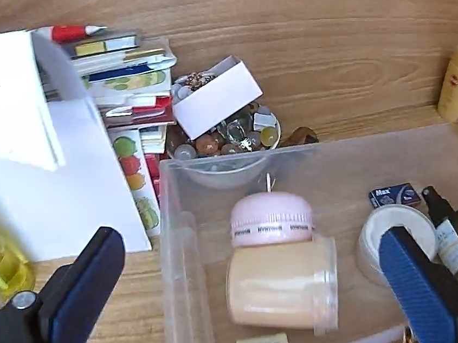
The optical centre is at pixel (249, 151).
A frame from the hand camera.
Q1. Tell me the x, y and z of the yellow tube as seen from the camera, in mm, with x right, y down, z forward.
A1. 264, -72, 370

